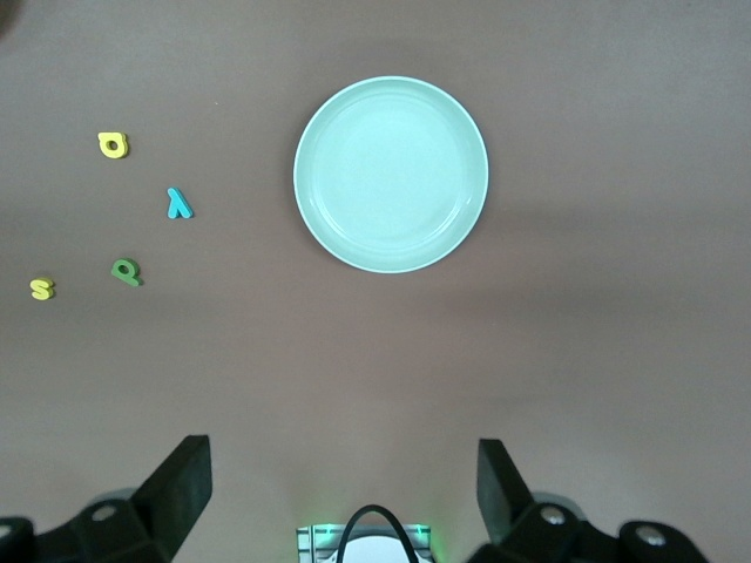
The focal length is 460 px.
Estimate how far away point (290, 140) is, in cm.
47.0
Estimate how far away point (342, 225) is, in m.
0.495
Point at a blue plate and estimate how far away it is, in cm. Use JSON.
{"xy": [392, 157], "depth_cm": 47.4}
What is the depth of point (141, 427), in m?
0.592
